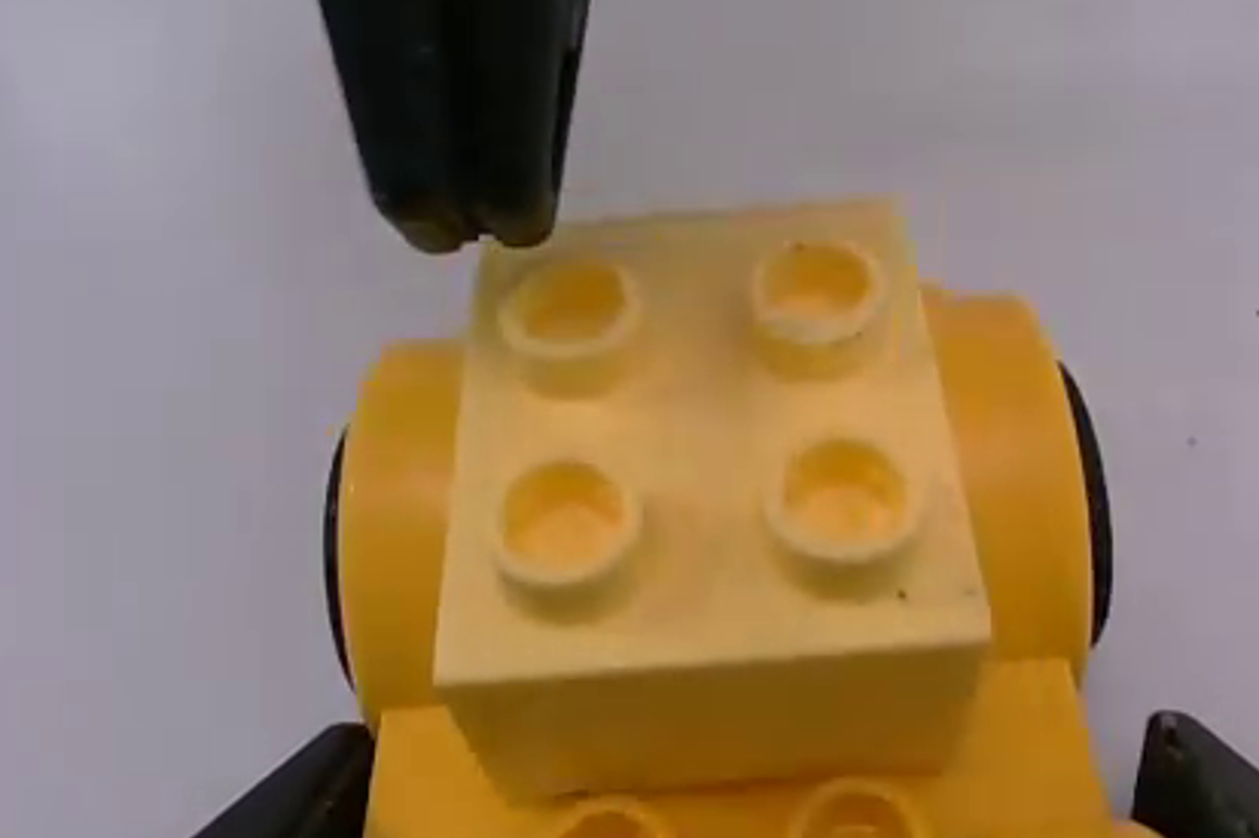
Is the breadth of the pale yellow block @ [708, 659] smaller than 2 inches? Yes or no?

yes

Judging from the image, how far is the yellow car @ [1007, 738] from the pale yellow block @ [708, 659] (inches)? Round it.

1 inch

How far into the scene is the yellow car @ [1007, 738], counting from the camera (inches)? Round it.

3 inches

